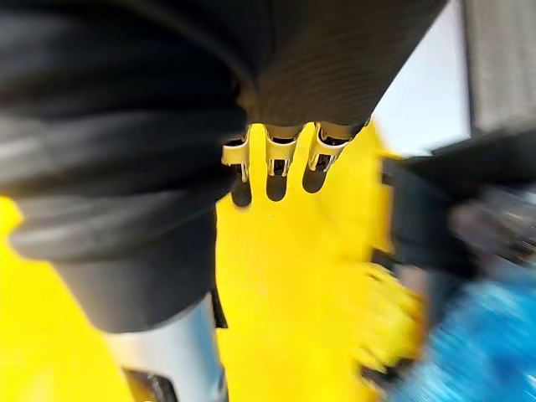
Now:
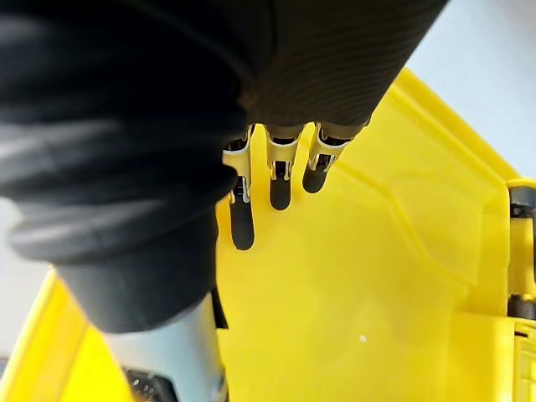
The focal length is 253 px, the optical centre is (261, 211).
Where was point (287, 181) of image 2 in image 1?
on the gripper
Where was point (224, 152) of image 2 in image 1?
on the gripper
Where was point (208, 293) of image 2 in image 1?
on the gripper
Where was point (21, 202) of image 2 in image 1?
on the gripper
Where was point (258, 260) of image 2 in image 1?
hidden
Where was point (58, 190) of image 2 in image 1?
on the gripper
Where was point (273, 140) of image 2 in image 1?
on the gripper
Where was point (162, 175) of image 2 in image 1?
on the gripper
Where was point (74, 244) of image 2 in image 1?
on the gripper
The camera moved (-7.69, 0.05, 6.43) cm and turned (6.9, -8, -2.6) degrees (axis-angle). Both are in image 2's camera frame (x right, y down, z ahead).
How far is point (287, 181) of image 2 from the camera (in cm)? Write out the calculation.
In image 1: it moves with the camera, so can't triangulate
Depth by eye ≈ 14.9 cm
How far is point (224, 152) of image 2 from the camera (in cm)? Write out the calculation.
In image 1: it moves with the camera, so can't triangulate
Depth by eye ≈ 11.4 cm
